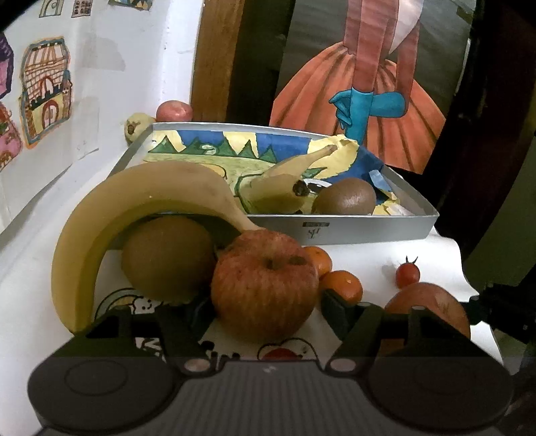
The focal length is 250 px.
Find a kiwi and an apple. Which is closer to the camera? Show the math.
Kiwi: at (350, 196), depth ≈ 20.9 cm
Apple: at (265, 292), depth ≈ 11.6 cm
Compare the depths: 11.6 < 20.9
Answer: apple
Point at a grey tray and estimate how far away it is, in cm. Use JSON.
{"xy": [308, 229], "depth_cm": 20.2}
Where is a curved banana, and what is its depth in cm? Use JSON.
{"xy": [140, 191], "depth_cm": 14.0}
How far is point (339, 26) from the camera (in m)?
0.487
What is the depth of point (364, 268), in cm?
21.7
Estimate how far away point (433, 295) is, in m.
0.121
